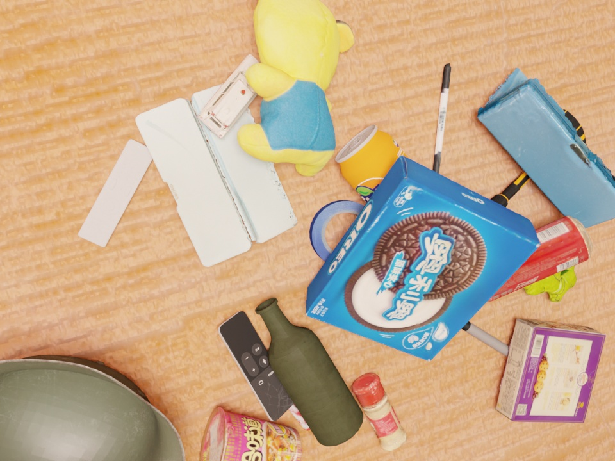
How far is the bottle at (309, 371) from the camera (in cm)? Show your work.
Edge pixels: (262, 301), (347, 441)
True size across the line of sight ~ 21.2 cm
Size in pixels = sqrt((347 - 262)**2 + (441 - 301)**2) = 164 px
Focal length ~ 590 px
Depth = focal length * true size / size in pixels = 590 * 21.2 / 164 = 76.3 cm
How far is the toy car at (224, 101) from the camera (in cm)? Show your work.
Edge pixels: (257, 60), (203, 124)
True size across the line of sight ~ 9.9 cm
Size in pixels = sqrt((257 - 203)**2 + (124 - 60)**2) = 84 px
Depth = focal length * true size / size in pixels = 590 * 9.9 / 84 = 69.5 cm
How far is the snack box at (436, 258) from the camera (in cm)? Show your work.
Edge pixels: (475, 191), (368, 338)
True size across the line of sight ~ 22.7 cm
Size in pixels = sqrt((475 - 368)**2 + (338 - 191)**2) = 182 px
Depth = focal length * true size / size in pixels = 590 * 22.7 / 182 = 73.6 cm
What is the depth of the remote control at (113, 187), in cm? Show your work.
Edge pixels: (143, 144), (89, 242)
True size across the line of sight ~ 13.3 cm
Size in pixels = sqrt((143 - 89)**2 + (242 - 144)**2) = 112 px
Depth = focal length * true size / size in pixels = 590 * 13.3 / 112 = 70.1 cm
